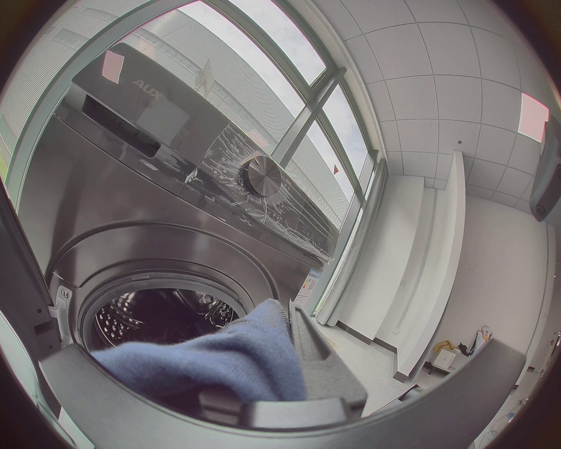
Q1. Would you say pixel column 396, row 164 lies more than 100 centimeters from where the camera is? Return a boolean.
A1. True

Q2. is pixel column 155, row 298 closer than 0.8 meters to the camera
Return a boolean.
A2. True

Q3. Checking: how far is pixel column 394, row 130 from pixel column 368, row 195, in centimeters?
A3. Approx. 107.4 centimeters.

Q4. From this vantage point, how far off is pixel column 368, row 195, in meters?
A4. Approx. 2.193 meters.

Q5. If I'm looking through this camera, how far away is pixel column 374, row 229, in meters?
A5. Approx. 2.224 meters.

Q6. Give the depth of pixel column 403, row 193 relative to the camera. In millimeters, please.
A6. Approx. 2136 millimeters.

